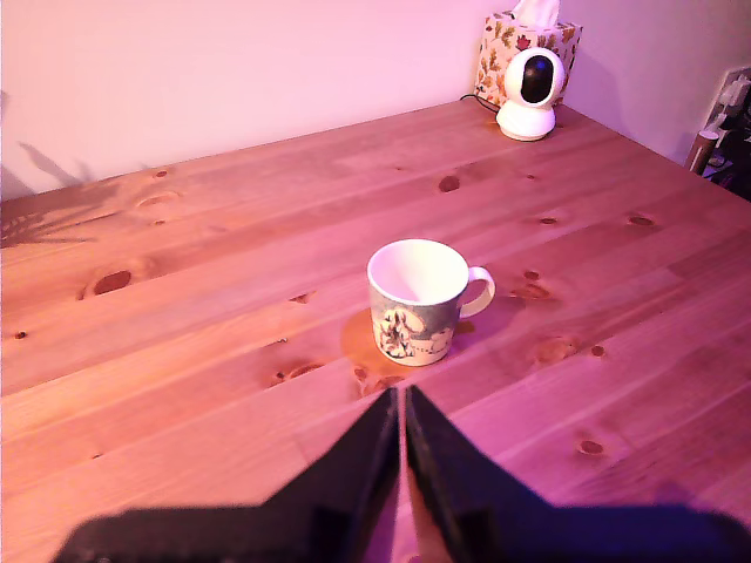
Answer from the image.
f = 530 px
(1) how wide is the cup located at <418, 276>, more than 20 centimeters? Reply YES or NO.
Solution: NO
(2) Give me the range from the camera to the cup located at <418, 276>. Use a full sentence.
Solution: The camera sees the cup located at <418, 276> at a depth of 18.5 inches.
